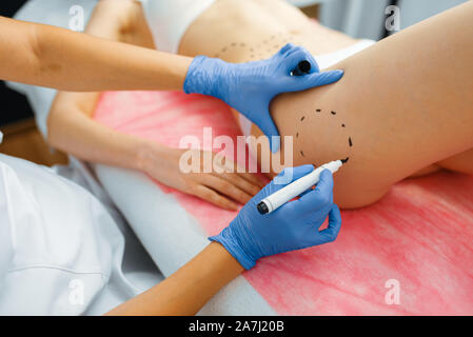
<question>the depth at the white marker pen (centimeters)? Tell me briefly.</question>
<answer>The range from the camera to the white marker pen is 50.4 centimetres.</answer>
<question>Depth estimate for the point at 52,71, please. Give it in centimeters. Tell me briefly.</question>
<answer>From where the picture was taken, the point at 52,71 is about 60.7 centimetres away.</answer>
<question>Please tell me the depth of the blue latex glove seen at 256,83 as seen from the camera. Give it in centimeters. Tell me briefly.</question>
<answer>The camera is separated from the blue latex glove seen at 256,83 by 60.4 centimetres.</answer>
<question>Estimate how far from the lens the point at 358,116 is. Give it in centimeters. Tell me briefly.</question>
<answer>Looking through the camera, the point at 358,116 is about 52.1 centimetres away.</answer>
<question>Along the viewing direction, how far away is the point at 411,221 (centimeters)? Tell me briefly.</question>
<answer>From the lens, the point at 411,221 is about 58.1 centimetres away.</answer>
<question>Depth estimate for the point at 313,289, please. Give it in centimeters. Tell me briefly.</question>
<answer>The estimated depth of the point at 313,289 from the camera is 51.5 centimetres.</answer>
